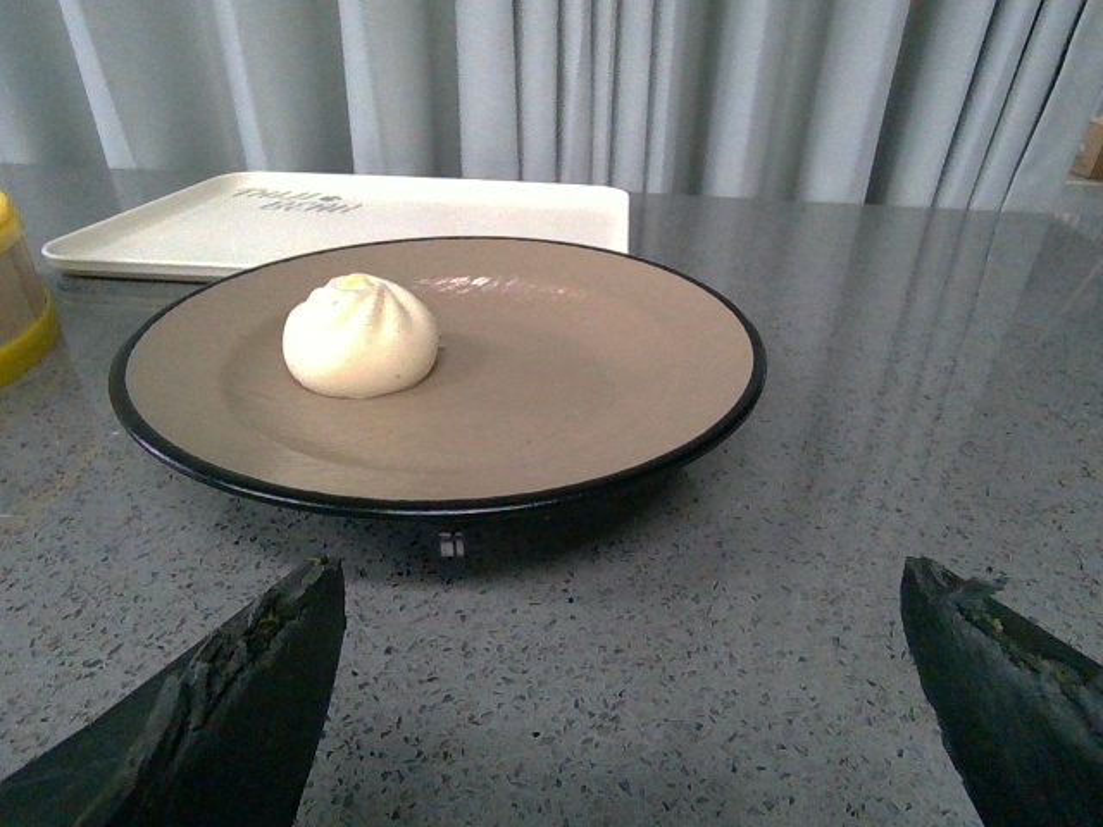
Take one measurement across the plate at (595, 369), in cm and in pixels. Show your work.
Physical size ~ 20.1 cm
Edges: (111, 379), (764, 379)
Size in pixels = 764 - 111 = 653 px
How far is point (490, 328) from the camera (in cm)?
30.9
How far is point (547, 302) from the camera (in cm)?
31.9
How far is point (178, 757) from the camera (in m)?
0.063
